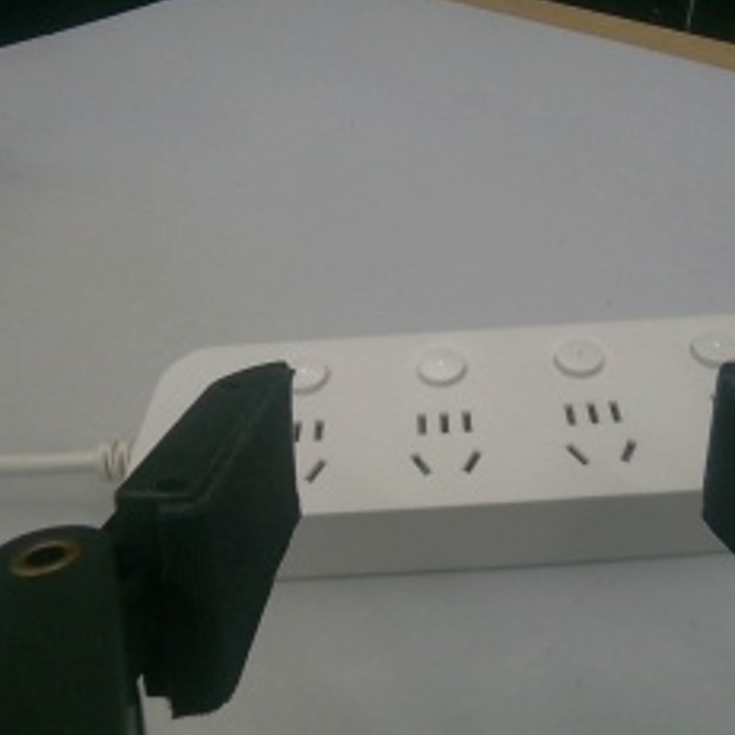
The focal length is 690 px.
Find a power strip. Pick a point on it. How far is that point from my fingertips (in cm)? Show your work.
Where the fingertips would meet: pixel (480, 405), depth ≈ 11.2 cm
Power strip: pixel (504, 447), depth ≈ 18.7 cm
Ahead = object depth - fingertip depth = 18.7 - 11.2 = 7.5 cm
Right of the fingertips ≈ 1.3 cm
Down from the fingertips ≈ 1.6 cm
Distance = √(ahead² + right² + down²) = √(7.5² + 1.3² + 1.6²) = 7.8 cm
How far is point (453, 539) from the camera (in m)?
0.18
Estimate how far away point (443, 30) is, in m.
0.52
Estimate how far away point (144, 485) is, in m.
0.07
